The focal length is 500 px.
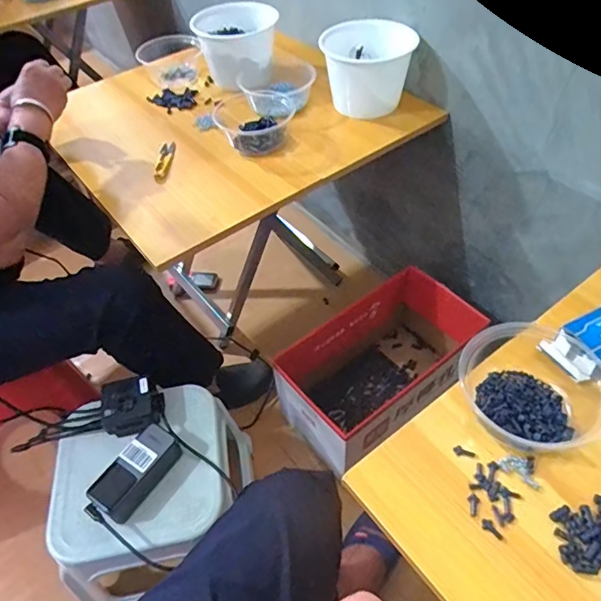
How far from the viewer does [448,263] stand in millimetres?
1127

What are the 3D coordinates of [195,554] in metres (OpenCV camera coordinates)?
(-0.098, 0.236, 0.466)

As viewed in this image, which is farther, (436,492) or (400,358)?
(400,358)

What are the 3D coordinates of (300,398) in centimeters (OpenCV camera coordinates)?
(0.1, 18.5, 94.9)

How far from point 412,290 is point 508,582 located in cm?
70.3

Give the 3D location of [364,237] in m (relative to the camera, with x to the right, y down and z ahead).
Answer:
(0.173, -0.171, 1.361)

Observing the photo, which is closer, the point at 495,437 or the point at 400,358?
the point at 495,437

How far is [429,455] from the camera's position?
491 mm

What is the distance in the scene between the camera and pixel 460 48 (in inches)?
33.07

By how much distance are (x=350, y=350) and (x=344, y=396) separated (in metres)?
0.10

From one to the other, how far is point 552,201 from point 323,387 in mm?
577

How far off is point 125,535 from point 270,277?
2.771 feet

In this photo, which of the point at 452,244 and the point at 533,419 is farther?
the point at 452,244

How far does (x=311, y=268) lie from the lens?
4.548 ft

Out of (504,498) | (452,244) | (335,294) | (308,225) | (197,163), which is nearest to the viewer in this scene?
(504,498)

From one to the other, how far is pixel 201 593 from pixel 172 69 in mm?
1034

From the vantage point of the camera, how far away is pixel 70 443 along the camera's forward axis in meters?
0.80

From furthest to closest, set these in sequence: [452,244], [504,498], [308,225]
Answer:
1. [308,225]
2. [452,244]
3. [504,498]

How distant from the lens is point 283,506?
0.48m

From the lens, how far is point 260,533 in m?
0.46

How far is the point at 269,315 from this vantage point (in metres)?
1.29

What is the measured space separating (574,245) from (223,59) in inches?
29.52

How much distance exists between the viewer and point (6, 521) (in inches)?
40.29
